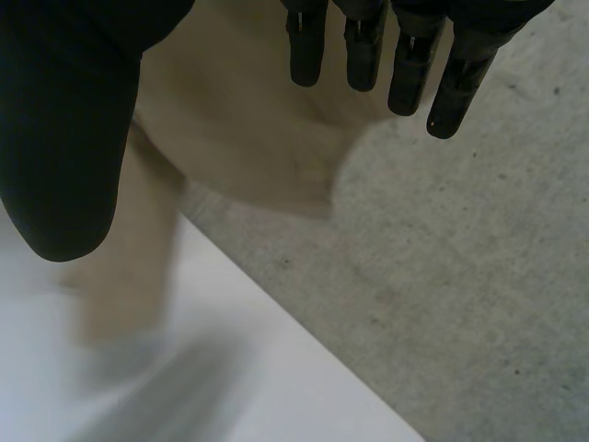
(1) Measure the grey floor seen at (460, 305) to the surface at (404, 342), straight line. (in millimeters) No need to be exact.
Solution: 122
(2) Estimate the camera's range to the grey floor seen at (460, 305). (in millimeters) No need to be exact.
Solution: 639
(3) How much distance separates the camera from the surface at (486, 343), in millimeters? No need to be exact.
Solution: 633
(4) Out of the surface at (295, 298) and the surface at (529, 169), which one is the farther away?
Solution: surface at (295, 298)
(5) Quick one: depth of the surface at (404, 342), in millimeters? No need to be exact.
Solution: 671
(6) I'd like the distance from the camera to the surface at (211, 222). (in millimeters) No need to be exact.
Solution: 757
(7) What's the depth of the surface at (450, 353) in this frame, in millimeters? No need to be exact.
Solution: 651
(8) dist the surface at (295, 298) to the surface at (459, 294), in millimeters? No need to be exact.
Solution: 301
